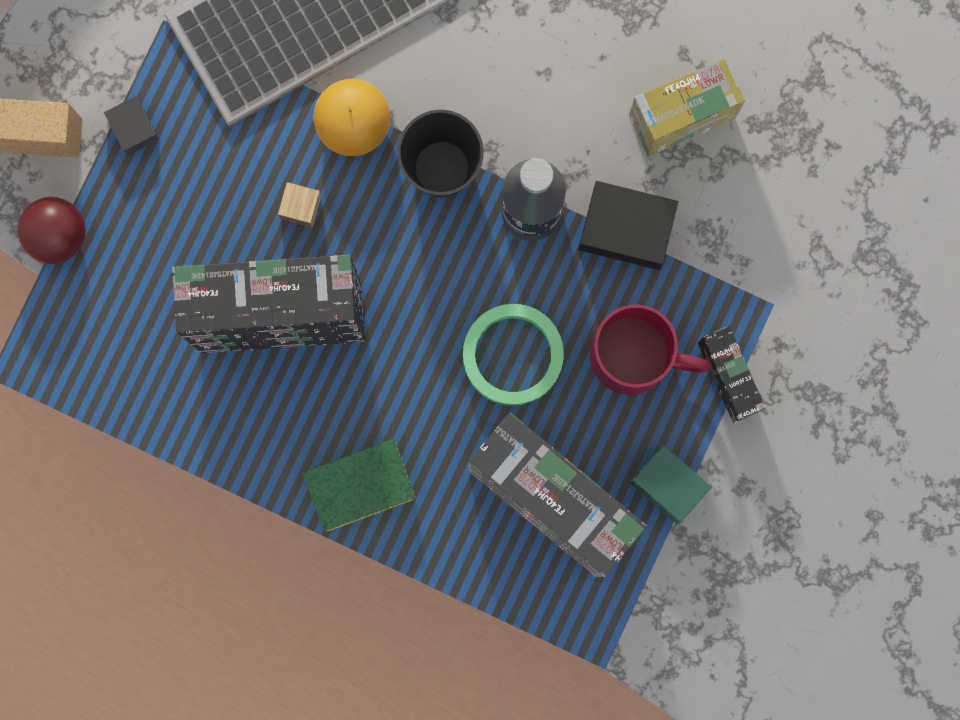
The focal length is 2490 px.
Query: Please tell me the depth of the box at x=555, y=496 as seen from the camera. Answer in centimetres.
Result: 227 centimeters.
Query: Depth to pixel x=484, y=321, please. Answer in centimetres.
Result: 247 centimeters.
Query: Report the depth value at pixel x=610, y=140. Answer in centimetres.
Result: 251 centimeters.
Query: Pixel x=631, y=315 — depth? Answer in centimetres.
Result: 246 centimeters.
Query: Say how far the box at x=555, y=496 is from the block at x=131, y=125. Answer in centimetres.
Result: 59 centimeters.
